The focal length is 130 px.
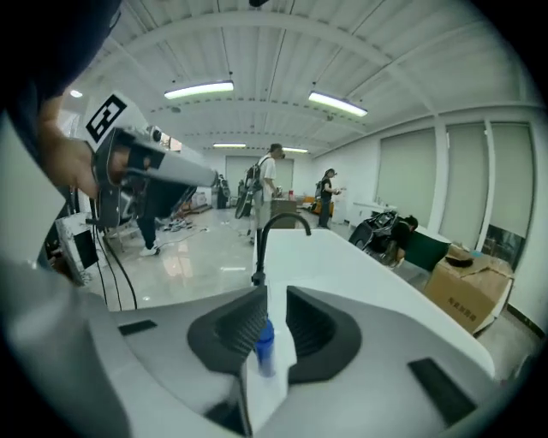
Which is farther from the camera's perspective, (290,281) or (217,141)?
(217,141)

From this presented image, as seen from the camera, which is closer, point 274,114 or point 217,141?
point 274,114

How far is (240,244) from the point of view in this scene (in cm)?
244.2

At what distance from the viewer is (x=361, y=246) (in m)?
1.56

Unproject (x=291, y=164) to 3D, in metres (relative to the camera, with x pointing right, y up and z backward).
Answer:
(0.724, 2.591, -5.653)

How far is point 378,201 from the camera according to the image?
300.6cm

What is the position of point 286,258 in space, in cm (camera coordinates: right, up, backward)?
(10.0, -35.7, -118.9)

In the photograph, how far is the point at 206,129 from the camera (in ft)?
11.66

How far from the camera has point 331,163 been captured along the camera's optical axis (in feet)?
16.55

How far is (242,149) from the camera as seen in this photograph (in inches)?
208.98

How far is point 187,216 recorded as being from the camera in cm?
424.1

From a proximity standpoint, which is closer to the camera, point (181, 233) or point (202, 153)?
point (181, 233)

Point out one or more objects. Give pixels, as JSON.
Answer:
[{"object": "bottle", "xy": [265, 346]}]

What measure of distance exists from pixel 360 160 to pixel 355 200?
1.34 metres

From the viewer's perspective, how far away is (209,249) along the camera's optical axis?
213.3cm

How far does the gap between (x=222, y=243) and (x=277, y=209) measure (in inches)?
50.18

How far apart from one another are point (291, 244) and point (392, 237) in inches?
52.62

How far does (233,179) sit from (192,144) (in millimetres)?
2315
